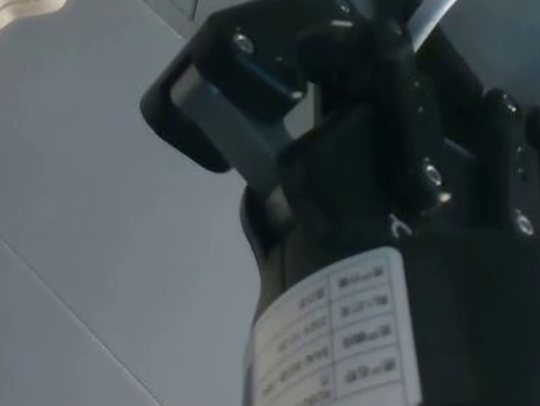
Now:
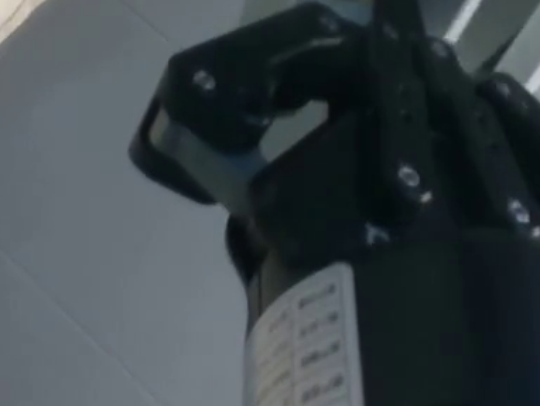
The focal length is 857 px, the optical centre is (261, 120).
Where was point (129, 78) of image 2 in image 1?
[117, 49]
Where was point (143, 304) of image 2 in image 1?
[123, 279]
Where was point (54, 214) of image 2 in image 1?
[38, 184]
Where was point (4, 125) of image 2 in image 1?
out of view
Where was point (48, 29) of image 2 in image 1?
out of view
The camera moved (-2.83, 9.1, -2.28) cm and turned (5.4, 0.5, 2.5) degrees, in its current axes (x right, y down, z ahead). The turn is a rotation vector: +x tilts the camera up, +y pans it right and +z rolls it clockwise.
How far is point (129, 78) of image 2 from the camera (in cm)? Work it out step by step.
Match in image 1: (117, 49)
Lens distortion: small
With the camera's turn undone = (117, 49) rotated by (-5.4, -0.5, -2.5) degrees = (109, 136)
Disparity in y = 136 - 78 = 58 px
Pixels from centre = 136 - 120 = 16 px
Depth = (focal length * move down - pixels from centre * move ahead) / disparity = (857 * 9.1 - 16 * (-2.28)) / 58 = (7798.7 - (-36.48)) / 58 = 7835.18 / 58 = 135.1 cm
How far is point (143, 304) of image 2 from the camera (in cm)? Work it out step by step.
Match in image 1: (123, 279)
Lens distortion: small
With the camera's turn undone = (123, 279) rotated by (-5.4, -0.5, -2.5) degrees = (121, 371)
Disparity in y = 371 - 304 = 67 px
Pixels from centre = 371 - 120 = 251 px
Depth = (focal length * move down - pixels from centre * move ahead) / disparity = (857 * 9.1 - 251 * (-2.28)) / 67 = (7798.7 - (-572.28)) / 67 = 8370.98 / 67 = 124.9 cm
